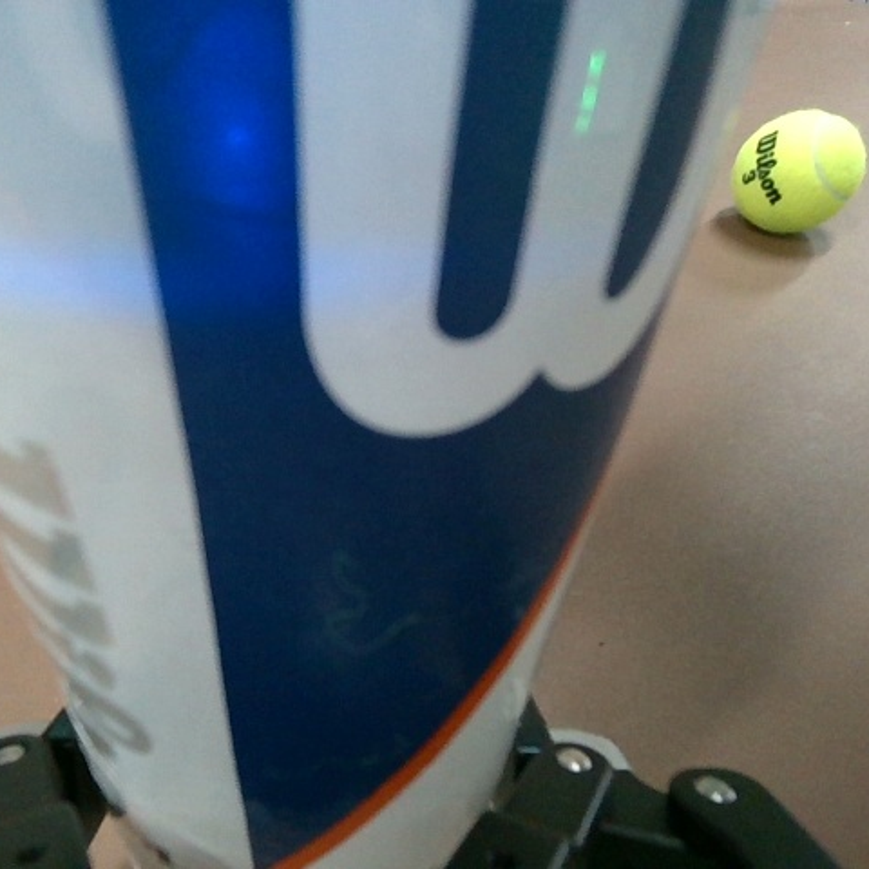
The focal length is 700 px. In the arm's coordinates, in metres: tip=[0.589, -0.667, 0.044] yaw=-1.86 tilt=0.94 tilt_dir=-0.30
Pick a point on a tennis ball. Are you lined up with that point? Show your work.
Tennis ball: at (799, 167)
Spot straight below the gripper: (320, 794)
Gap right in the picture ~ 0.275 m
Gap up in the picture ~ 0.337 m
Picture right, in the arm's axes = (cos(yaw), sin(yaw)) = (cos(-1.86), sin(-1.86)) = (-0.285, -0.958)
Picture up, in the arm's axes = (-sin(yaw), cos(yaw)) = (0.958, -0.285)
Move = gap right * picture right + gap up * picture up = 0.275 * (-0.285, -0.958) + 0.337 * (0.958, -0.285) = (0.244, -0.359) m
Target = tip + move = (0.589, -0.667) + (0.244, -0.359) = (0.833, -1.026) m
Length of the move = sqrt(0.244**2 + (-0.359)**2) = 0.434 m
Lined up (within 0.02 m)? 0.434 >= 0.02, so no
